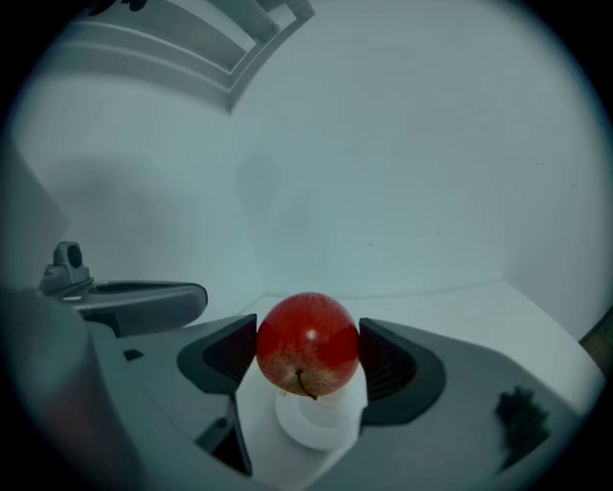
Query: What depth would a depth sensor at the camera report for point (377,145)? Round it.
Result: Approx. 29cm
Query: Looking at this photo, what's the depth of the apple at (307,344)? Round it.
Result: Approx. 6cm
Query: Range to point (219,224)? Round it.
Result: Approx. 45cm
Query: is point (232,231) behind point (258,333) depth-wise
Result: Yes
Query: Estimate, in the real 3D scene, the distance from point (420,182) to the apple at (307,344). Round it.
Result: Approx. 39cm
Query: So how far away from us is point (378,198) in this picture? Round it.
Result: Approx. 32cm
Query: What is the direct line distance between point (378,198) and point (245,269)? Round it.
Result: Approx. 49cm
